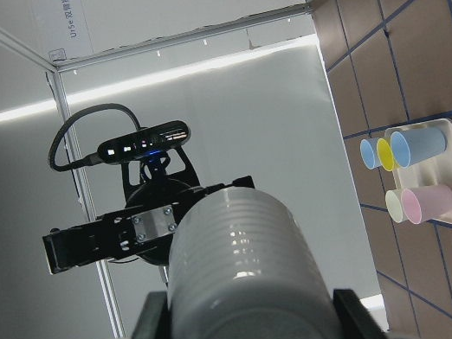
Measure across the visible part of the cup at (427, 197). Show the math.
Actual size ≈ 6.5 cm
Edge pixels: (426, 186), (430, 218)
Apparent size = √((430 - 426)² + (218 - 186)²) = 32 px
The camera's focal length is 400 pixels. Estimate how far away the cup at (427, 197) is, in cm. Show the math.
Distance = focal length · actual size / apparent size = 400 · 6.5 / 32 = 81.2 cm
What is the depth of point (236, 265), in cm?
13.3
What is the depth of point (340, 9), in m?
1.157
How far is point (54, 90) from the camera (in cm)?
145.6
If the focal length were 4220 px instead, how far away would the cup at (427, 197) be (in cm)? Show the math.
Distance = focal length · actual size / apparent size = 4220 · 6.5 / 32 = 857.2 cm
